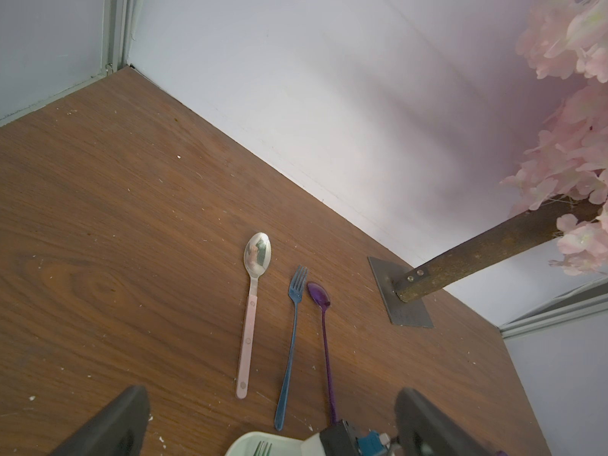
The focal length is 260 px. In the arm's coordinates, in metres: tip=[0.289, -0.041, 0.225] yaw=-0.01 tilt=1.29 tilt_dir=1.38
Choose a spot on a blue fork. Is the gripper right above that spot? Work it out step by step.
Blue fork: pixel (293, 343)
Going straight down, the gripper lands: below the image
Offset right in the image: about 0.159 m
Offset up in the image: about 0.132 m
Image right, in the arm's axes = (cos(yaw), sin(yaw)) = (cos(-0.01), sin(-0.01)) = (1.000, -0.010)
Image up, in the arm's axes = (-sin(yaw), cos(yaw)) = (0.010, 1.000)
Move = offset right * image right + offset up * image up = 0.159 * (1.000, -0.010) + 0.132 * (0.010, 1.000) = (0.160, 0.130) m
Goal = tip + move = (0.289, -0.041) + (0.160, 0.130) = (0.449, 0.089) m
Length of the move = sqrt(0.160^2 + 0.130^2) = 0.206 m
Lined up (within 0.02 m)? 0.206 >= 0.02, so no
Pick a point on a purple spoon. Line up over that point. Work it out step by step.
Purple spoon: pixel (322, 315)
Going straight down, the gripper lands: below the image
Offset right in the image: about 0.215 m
Offset up in the image: about 0.184 m
Image right, in the arm's axes = (cos(yaw), sin(yaw)) = (cos(-0.01), sin(-0.01)) = (1.000, -0.010)
Image up, in the arm's axes = (-sin(yaw), cos(yaw)) = (0.010, 1.000)
Move = offset right * image right + offset up * image up = 0.215 * (1.000, -0.010) + 0.184 * (0.010, 1.000) = (0.217, 0.182) m
Goal = tip + move = (0.289, -0.041) + (0.217, 0.182) = (0.506, 0.141) m
Length of the move = sqrt(0.217^2 + 0.182^2) = 0.283 m
Already lined up (within 0.02 m)? 0.283 >= 0.02, so no
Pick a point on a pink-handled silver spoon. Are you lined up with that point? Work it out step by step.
Pink-handled silver spoon: pixel (256, 276)
Going straight down, the gripper lands: below the image
Offset right in the image: about 0.089 m
Offset up in the image: about 0.204 m
Image right, in the arm's axes = (cos(yaw), sin(yaw)) = (cos(-0.01), sin(-0.01)) = (1.000, -0.010)
Image up, in the arm's axes = (-sin(yaw), cos(yaw)) = (0.010, 1.000)
Move = offset right * image right + offset up * image up = 0.089 * (1.000, -0.010) + 0.204 * (0.010, 1.000) = (0.091, 0.203) m
Goal = tip + move = (0.289, -0.041) + (0.091, 0.203) = (0.380, 0.162) m
Length of the move = sqrt(0.091^2 + 0.203^2) = 0.222 m
Lined up (within 0.02 m)? 0.222 >= 0.02, so no
